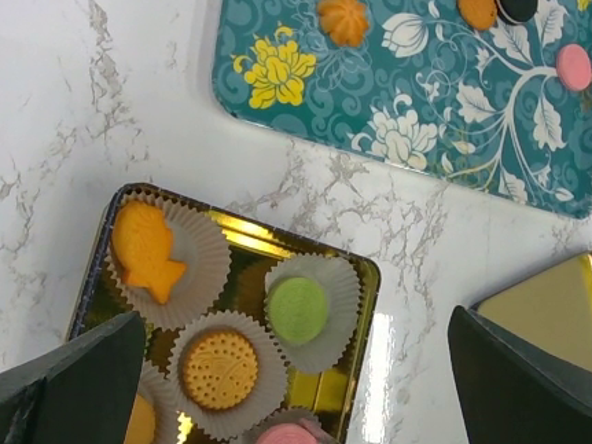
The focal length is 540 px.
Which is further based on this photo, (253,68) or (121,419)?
(253,68)

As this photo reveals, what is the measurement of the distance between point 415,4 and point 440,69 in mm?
55

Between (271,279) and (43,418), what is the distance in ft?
0.850

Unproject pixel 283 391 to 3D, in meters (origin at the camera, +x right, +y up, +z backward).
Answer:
(-0.008, -0.106, -0.330)

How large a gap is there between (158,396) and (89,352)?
20.7cm

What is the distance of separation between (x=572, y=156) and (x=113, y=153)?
41.7 centimetres

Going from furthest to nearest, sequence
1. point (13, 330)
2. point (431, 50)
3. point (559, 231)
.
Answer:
point (559, 231) > point (431, 50) > point (13, 330)

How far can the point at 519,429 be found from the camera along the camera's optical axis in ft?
0.325

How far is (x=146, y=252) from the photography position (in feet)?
1.011

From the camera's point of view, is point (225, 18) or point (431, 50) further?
point (431, 50)

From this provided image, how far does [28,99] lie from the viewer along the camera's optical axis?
1.036ft

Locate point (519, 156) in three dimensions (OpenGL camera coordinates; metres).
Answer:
(0.200, 0.058, -0.482)

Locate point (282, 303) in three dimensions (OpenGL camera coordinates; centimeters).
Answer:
(-0.9, -5.4, -35.6)

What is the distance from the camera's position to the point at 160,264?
0.317m

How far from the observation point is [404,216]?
42.5 cm

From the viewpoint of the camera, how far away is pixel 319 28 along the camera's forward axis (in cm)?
40.3

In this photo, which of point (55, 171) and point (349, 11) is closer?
point (55, 171)

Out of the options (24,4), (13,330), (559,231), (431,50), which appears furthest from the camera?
(559,231)

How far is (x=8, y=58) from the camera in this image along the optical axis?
12.37 inches

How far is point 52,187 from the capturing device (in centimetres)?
31.6

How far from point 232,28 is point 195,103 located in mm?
60

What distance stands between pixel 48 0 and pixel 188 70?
90 millimetres

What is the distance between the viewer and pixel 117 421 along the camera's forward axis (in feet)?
0.412
